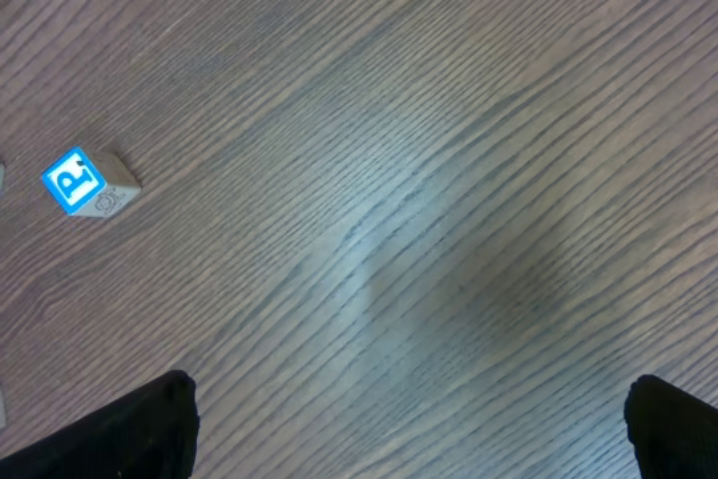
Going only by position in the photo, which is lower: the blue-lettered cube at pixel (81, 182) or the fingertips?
The fingertips are lower in the photo.
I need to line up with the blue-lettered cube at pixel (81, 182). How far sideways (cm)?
Estimate: 19.9cm to the left.
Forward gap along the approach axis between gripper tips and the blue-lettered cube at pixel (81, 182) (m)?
0.166m from the fingertips.
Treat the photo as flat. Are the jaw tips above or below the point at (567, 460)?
The jaw tips appear above the point at (567, 460) in the photo.
